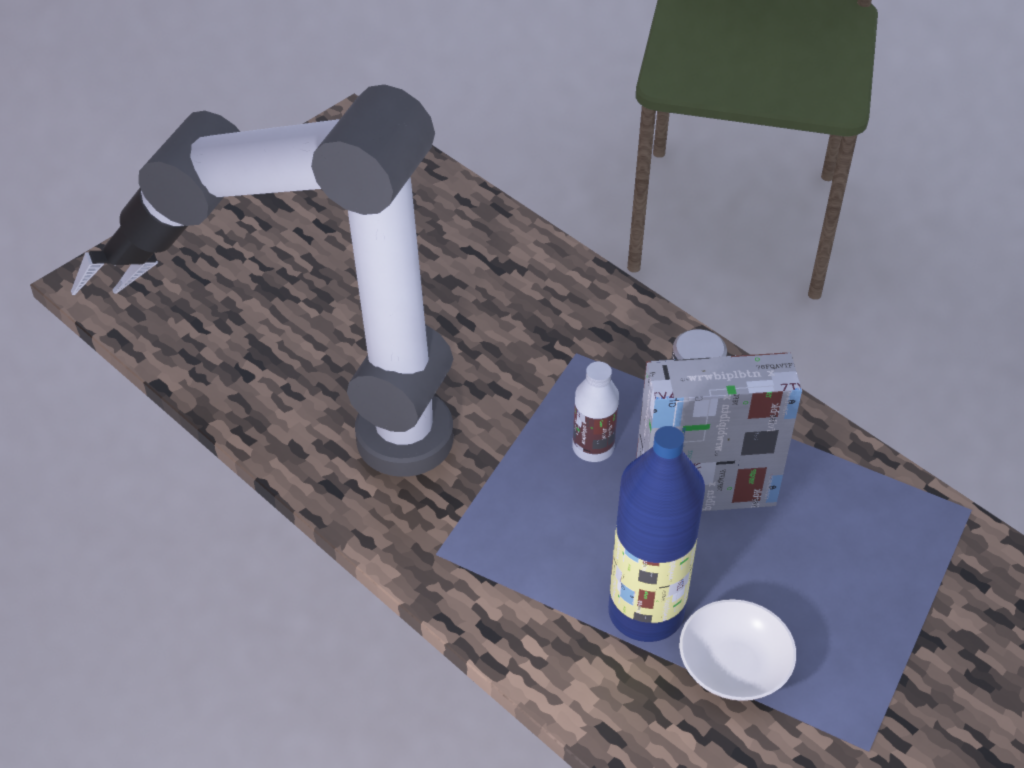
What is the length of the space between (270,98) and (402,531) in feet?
6.617

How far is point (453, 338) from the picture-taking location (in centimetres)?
206.9

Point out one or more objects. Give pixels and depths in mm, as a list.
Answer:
- bottle [595,414]: 1862 mm
- bowl [737,649]: 1747 mm

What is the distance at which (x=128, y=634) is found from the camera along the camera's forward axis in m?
2.658

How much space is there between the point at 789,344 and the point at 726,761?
5.178 feet

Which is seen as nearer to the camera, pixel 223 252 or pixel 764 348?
pixel 223 252

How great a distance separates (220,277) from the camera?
84.34 inches

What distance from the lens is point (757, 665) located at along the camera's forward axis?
5.686ft

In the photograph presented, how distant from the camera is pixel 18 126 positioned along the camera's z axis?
355.9cm

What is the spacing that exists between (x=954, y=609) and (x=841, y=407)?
1.249 meters

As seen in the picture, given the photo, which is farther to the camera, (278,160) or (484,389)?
(484,389)

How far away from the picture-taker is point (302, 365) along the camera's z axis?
2.035 metres

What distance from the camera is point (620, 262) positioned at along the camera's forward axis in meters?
3.279

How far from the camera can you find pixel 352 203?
160.1 cm

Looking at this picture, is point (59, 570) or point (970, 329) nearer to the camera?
point (59, 570)

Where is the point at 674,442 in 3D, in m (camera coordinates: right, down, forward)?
(0.163, 0.059, 1.549)

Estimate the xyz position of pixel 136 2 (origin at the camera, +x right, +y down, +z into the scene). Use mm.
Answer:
(-942, -957, 3885)

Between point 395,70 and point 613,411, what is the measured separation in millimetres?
2041
